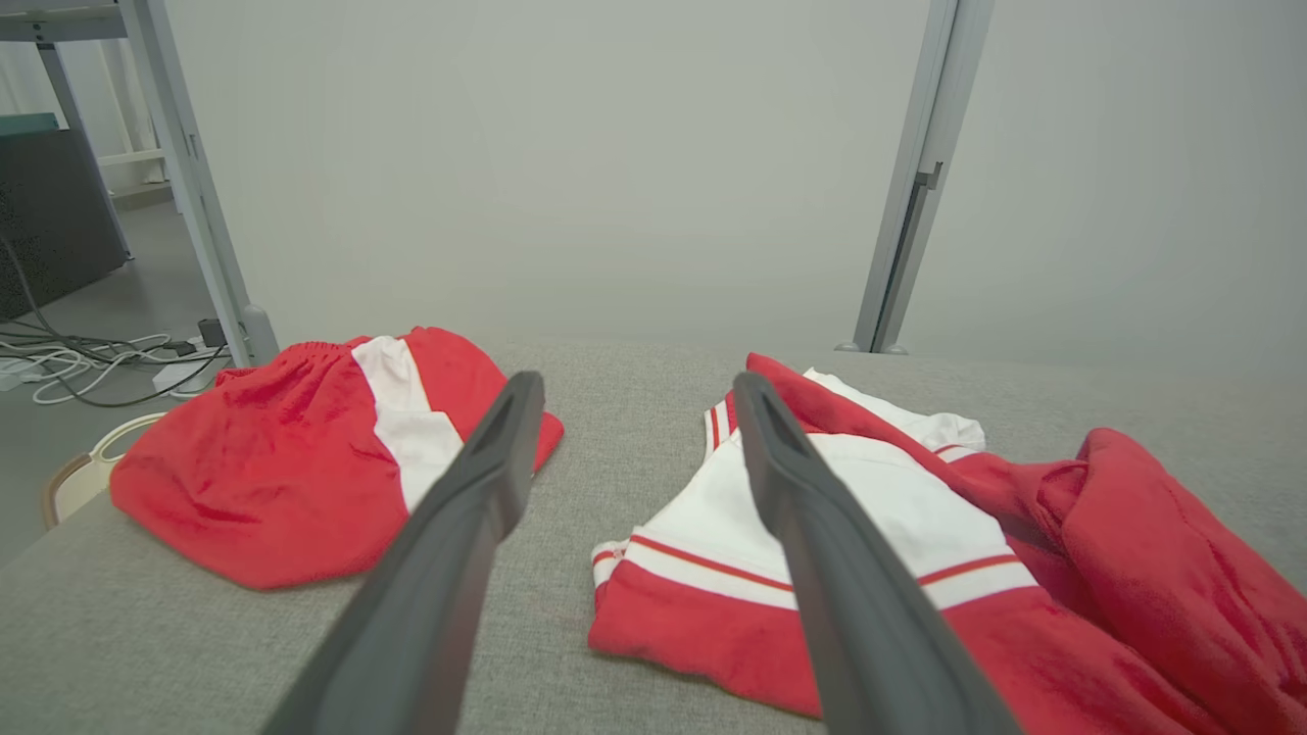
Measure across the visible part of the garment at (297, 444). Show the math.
Physical size ≈ 15.0 cm
Edges: (206, 568), (378, 337)
Apparent size = √((378 − 206)² + (568 − 337)²) = 288 px
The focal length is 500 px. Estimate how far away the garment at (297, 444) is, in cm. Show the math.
Distance = focal length × physical size ÷ apparent size = 500 × 15.0 ÷ 288 = 26.0 cm
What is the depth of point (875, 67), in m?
0.575
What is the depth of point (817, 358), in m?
0.431
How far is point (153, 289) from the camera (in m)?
1.429
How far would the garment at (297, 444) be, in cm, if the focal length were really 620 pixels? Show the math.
Distance = focal length × physical size ÷ apparent size = 620 × 15.0 ÷ 288 = 32.3 cm
